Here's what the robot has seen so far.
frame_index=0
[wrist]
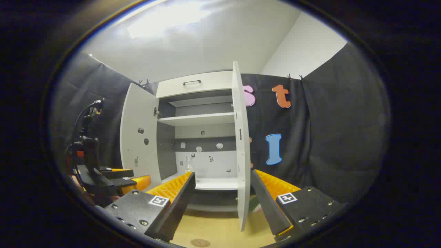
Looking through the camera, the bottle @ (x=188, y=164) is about 806mm away.
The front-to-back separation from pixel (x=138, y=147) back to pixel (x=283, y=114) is 502mm.
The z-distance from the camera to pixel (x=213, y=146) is 826mm.
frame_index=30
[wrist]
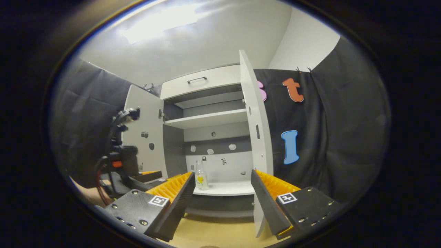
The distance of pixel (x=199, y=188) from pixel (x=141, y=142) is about 440mm.
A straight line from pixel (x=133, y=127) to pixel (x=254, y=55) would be 2371mm long.
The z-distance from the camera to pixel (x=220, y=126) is 786mm.
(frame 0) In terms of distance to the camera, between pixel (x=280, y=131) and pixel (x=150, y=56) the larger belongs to pixel (x=150, y=56).
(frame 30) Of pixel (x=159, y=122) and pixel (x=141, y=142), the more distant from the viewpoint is pixel (x=159, y=122).
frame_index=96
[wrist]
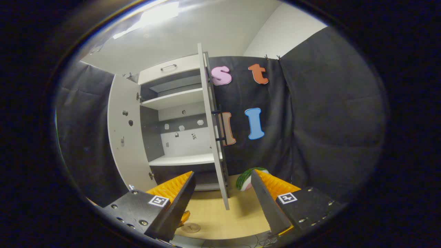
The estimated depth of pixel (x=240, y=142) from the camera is 965mm.
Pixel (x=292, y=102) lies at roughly 947mm from the camera.
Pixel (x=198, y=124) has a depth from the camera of 866mm.
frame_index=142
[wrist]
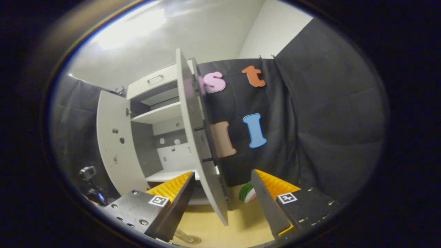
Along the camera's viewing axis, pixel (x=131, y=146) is 495mm out.
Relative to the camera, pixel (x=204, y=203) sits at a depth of 565mm.
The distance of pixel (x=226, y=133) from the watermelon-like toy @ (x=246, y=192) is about 537mm.
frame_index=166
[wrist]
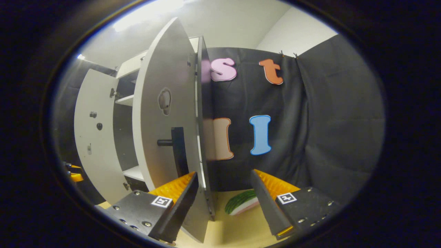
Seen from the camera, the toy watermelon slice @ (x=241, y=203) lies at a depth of 488mm.
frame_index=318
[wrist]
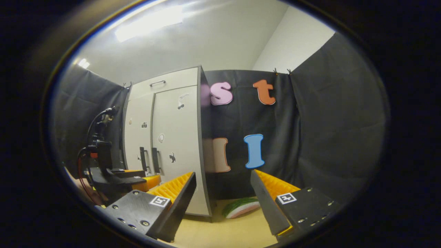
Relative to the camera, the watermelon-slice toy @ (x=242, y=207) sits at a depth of 529mm.
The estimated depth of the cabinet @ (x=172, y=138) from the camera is 490mm.
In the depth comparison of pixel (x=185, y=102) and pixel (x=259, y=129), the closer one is pixel (x=185, y=102).
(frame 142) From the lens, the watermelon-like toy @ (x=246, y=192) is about 604mm away.
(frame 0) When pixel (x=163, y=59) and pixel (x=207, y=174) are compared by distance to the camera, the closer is pixel (x=207, y=174).
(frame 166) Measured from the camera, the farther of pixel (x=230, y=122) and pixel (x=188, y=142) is pixel (x=230, y=122).
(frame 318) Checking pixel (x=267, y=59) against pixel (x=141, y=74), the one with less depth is pixel (x=267, y=59).
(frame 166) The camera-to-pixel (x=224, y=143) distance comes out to 716mm.
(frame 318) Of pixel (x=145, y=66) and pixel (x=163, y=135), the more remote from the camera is pixel (x=145, y=66).
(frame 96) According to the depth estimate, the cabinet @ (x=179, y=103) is 790mm from the camera.
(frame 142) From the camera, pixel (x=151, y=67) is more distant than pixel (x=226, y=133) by 795mm.
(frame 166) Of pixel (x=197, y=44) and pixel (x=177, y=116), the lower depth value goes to pixel (x=177, y=116).
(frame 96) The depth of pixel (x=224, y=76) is 944mm.
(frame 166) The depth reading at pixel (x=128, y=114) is 497mm.
